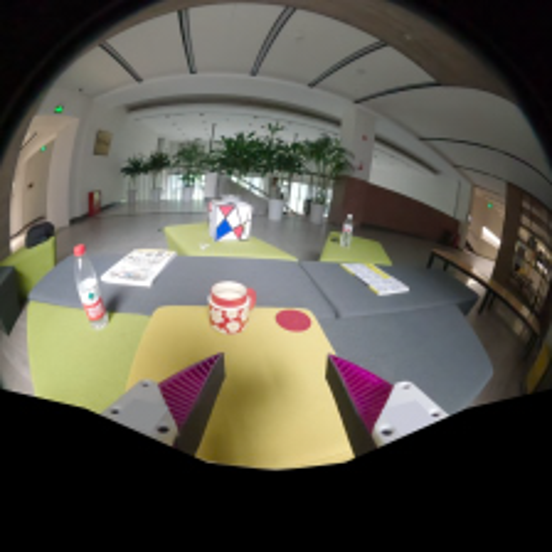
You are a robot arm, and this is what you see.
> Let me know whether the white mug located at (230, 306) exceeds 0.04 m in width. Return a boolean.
True
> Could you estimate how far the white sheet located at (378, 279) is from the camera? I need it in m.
About 0.952 m from the camera.
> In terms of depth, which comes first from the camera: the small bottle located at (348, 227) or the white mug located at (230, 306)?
That would be the white mug.
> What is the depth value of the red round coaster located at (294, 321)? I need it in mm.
The depth is 532 mm.
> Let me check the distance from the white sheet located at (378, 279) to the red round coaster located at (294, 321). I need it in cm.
approx 61.7 cm
